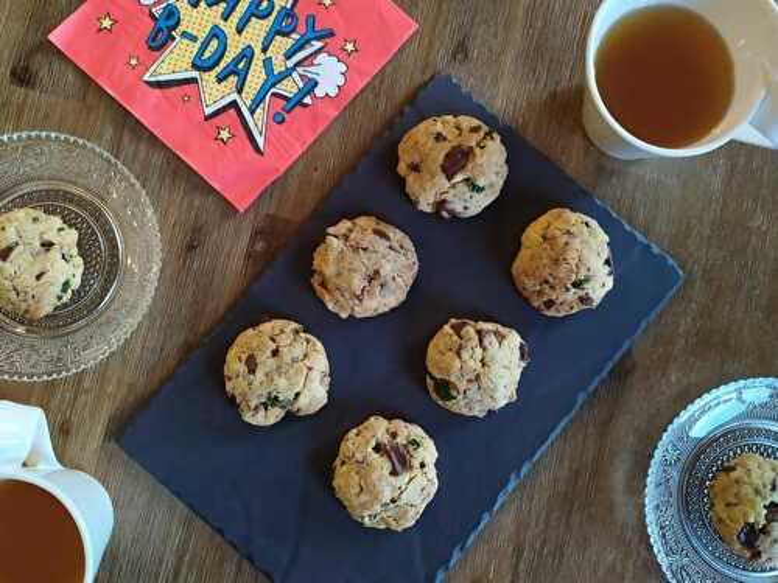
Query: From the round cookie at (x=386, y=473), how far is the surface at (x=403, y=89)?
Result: 23.1 centimetres
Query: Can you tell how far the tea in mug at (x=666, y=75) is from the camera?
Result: 69.0 centimetres
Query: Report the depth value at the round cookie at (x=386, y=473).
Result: 68.4 centimetres
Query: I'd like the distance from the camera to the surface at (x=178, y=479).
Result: 70.6 centimetres
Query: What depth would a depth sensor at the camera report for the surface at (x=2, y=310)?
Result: 69.8 centimetres
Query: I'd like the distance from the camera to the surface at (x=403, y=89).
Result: 73.3 centimetres
